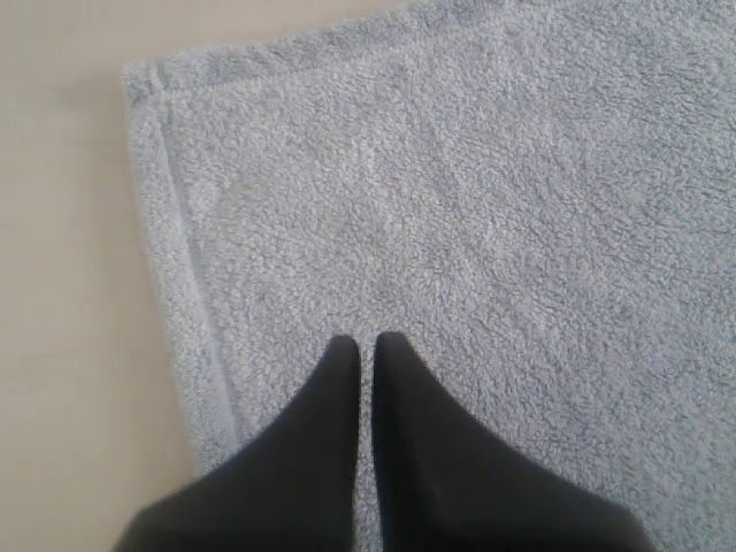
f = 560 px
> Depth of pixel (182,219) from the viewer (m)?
0.251 m
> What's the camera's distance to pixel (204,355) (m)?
0.237 m
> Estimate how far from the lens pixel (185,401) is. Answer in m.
0.233 m
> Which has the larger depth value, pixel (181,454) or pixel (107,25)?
pixel (107,25)
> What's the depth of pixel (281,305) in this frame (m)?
0.242 m
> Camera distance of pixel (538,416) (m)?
0.234 m
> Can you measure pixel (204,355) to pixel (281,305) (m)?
0.038 m
